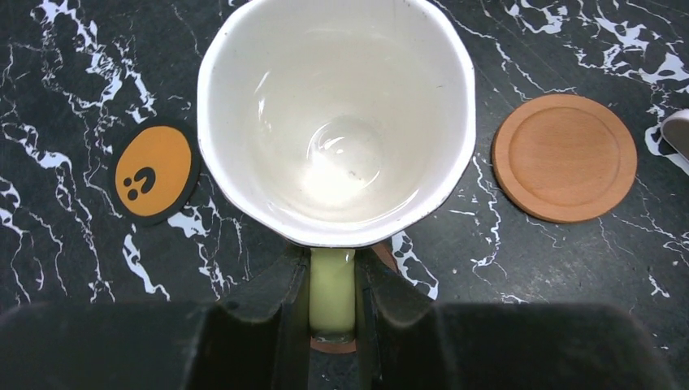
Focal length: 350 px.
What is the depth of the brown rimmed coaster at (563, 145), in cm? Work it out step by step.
Actual size ≈ 9.1 cm
Edges: (492, 158), (636, 158)
Apparent size = 636 - 492 = 144 px
Depth = focal length * actual size / apparent size = 350 * 9.1 / 144 = 22.1 cm
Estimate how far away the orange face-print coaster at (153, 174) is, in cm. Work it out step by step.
Actual size ≈ 8.8 cm
Edges: (125, 214), (185, 124)
Apparent size = sqrt((185 - 125)^2 + (214 - 124)^2) = 108 px
Depth = focal length * actual size / apparent size = 350 * 8.8 / 108 = 28.5 cm
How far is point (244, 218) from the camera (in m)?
0.27
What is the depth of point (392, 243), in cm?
25.0
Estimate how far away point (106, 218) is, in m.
0.29
